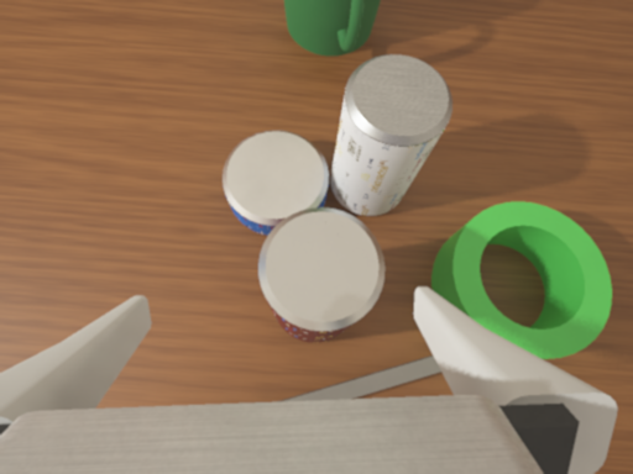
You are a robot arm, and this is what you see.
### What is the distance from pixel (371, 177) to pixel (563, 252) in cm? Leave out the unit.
16.0

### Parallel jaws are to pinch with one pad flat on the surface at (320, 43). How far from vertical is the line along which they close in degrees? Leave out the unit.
86

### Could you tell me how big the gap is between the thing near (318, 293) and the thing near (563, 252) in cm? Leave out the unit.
6.5

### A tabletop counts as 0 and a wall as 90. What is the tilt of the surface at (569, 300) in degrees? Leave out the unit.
90

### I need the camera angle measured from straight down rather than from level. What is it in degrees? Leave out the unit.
18

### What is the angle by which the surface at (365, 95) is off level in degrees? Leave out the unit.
0

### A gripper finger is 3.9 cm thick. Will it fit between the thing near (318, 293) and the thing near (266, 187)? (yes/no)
No.

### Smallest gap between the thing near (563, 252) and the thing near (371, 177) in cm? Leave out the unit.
5.2

